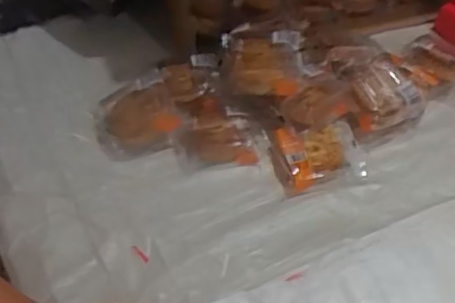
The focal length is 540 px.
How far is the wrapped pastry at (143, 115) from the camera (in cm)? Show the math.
Edges: (96, 136), (173, 104)
True span ≈ 10.6 cm
Apparent span = √((173 − 96)² + (136 − 104)²) = 83 px
Depth = focal length × true span ÷ apparent span = 540 × 10.6 ÷ 83 = 69.0 cm
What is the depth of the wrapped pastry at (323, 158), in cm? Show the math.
Edges: (272, 164), (355, 141)
True span ≈ 10.9 cm
Apparent span = √((355 − 272)² + (164 − 141)²) = 86 px
Depth = focal length × true span ÷ apparent span = 540 × 10.9 ÷ 86 = 68.4 cm
